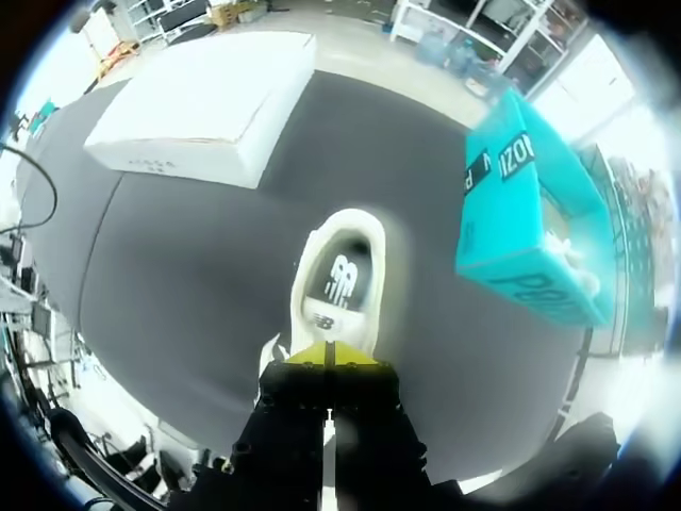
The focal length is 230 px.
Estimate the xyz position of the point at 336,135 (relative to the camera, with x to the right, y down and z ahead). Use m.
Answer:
(0.005, -0.188, 0.309)

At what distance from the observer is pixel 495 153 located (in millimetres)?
232

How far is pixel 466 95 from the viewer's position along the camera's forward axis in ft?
4.652

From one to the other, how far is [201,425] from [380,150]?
50.0 cm

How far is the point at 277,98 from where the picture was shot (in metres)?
0.232

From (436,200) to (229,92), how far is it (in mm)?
326

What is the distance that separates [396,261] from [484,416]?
33.8 cm

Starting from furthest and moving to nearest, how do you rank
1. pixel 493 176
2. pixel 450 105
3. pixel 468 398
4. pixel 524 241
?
pixel 450 105 → pixel 468 398 → pixel 493 176 → pixel 524 241

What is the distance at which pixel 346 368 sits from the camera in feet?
0.268

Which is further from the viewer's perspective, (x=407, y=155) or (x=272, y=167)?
(x=407, y=155)

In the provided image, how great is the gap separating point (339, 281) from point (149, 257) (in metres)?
0.284

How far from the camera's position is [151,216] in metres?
0.263

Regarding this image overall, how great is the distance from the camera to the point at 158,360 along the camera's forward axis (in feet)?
0.756

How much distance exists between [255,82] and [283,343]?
1.076 ft

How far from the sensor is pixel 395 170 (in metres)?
0.308

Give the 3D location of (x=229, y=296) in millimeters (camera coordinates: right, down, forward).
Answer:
(-131, 47, 258)

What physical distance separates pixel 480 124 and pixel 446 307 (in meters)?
0.328

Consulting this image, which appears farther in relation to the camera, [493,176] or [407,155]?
[407,155]

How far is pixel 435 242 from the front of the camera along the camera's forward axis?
11.61 inches

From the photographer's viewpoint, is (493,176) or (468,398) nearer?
(493,176)

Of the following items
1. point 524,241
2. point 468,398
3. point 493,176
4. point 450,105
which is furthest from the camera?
point 450,105

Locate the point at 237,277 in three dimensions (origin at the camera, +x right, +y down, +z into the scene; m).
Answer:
(-0.120, 0.023, 0.263)

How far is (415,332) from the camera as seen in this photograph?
0.272m
